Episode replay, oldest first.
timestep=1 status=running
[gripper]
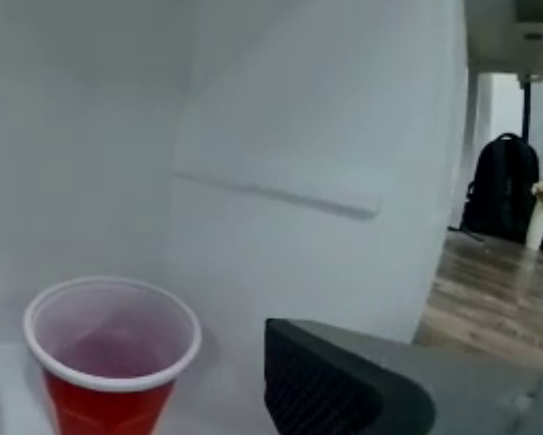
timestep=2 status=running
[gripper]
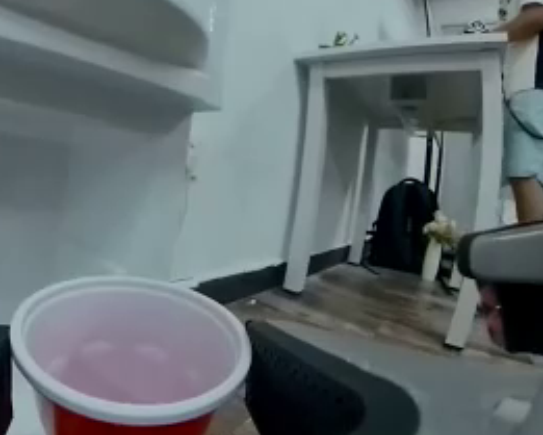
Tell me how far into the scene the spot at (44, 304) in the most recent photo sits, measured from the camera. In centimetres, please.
7.6 cm.
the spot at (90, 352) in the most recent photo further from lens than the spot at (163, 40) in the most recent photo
No.
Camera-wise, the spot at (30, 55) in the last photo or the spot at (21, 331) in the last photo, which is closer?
The spot at (21, 331) in the last photo.
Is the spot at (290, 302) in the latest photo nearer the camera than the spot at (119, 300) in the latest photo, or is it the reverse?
The spot at (119, 300) in the latest photo.
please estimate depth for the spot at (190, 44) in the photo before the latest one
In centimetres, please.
19.3 cm.
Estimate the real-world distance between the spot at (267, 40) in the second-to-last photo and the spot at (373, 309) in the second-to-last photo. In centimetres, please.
14.8 cm.
